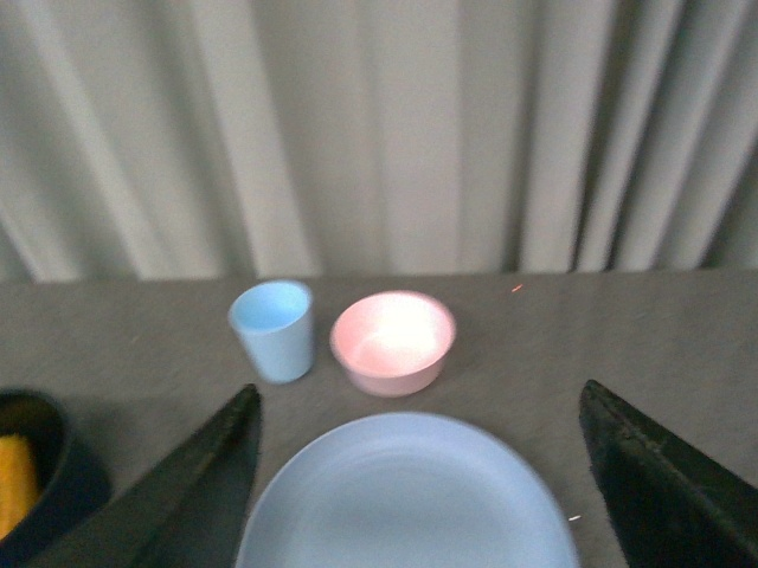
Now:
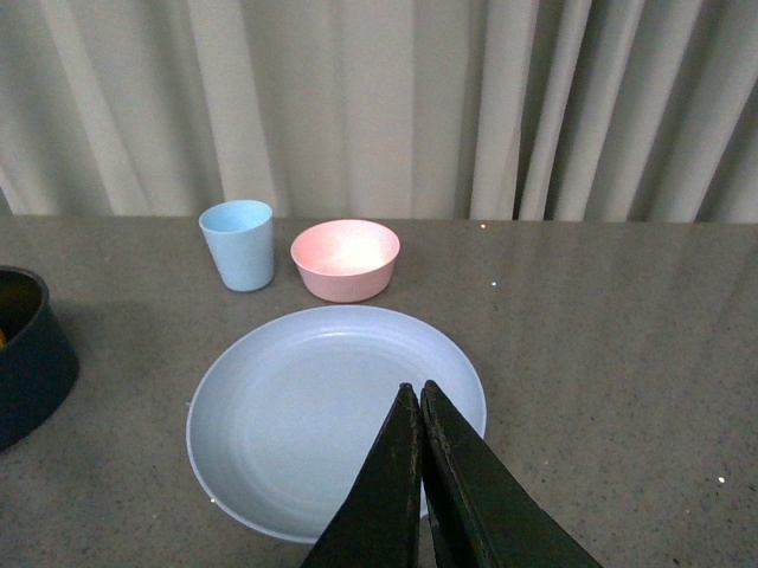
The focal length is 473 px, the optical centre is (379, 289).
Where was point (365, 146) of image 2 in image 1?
[406, 204]
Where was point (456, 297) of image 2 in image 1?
[519, 384]
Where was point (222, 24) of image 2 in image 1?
[246, 86]
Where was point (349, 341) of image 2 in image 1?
[406, 455]
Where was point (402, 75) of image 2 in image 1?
[447, 130]
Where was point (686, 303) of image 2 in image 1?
out of view
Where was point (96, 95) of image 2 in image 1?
[115, 164]
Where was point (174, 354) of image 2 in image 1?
hidden
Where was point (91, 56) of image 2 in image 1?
[108, 126]
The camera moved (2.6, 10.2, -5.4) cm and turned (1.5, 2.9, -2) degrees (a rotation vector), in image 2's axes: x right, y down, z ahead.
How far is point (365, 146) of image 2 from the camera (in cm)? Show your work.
In image 1: (406, 204)
Lens distortion: small
With the camera's turn undone = (406, 204) rotated by (-1.5, -2.9, 2) degrees = (385, 217)
Parallax in y = 217 - 146 = 71 px
Pixels from centre = 217 - 289 = -72 px
Depth = (focal length * move down - pixels from centre * move ahead) / parallax = (473 * 10.2 - (-72) * (-5.4)) / 71 = (4824.6 - 388.8) / 71 = 4435.8 / 71 = 62.5 cm
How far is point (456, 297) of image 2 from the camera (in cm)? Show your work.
In image 1: (519, 384)
Lens distortion: small
With the camera's turn undone = (519, 384) rotated by (-1.5, -2.9, 2) degrees = (490, 400)
Parallax in y = 400 - 297 = 103 px
Pixels from centre = 400 - 289 = 111 px
Depth = (focal length * move down - pixels from centre * move ahead) / parallax = (473 * 10.2 - 111 * (-5.4)) / 103 = (4824.6 - (-599.4)) / 103 = 5424 / 103 = 52.7 cm
